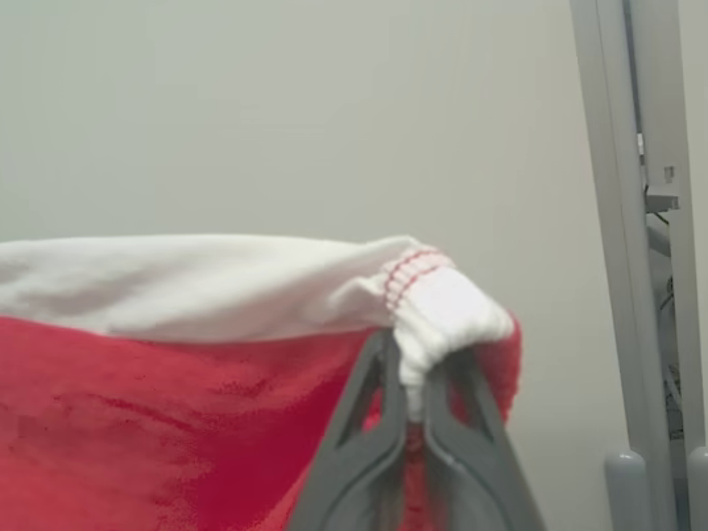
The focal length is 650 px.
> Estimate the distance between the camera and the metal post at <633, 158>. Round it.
About 49 centimetres from the camera.
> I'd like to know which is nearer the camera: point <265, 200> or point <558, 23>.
Point <558, 23>.
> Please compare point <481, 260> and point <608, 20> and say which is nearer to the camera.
Point <608, 20> is the nearer one.
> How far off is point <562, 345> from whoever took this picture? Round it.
Estimated at 57 centimetres.
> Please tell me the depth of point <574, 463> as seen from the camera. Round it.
The depth is 61 centimetres.
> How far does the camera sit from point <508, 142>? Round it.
Estimated at 53 centimetres.
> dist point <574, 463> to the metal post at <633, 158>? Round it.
About 30 centimetres apart.
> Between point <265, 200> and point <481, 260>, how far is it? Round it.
About 23 centimetres apart.
